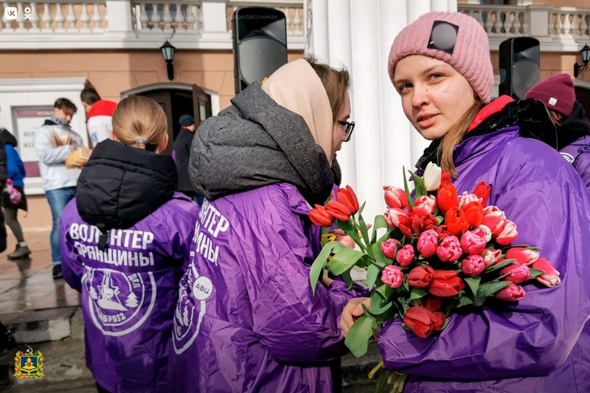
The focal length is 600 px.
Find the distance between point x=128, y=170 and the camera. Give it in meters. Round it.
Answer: 2.11 meters or so.
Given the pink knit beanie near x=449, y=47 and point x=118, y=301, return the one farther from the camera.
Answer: I think point x=118, y=301.
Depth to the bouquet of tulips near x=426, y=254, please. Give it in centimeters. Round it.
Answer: 118 centimeters.
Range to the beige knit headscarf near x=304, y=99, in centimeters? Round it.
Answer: Close to 158 centimeters.
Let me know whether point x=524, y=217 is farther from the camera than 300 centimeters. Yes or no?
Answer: No
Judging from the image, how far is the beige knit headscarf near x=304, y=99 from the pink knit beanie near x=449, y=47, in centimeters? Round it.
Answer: Estimated: 38 centimeters.
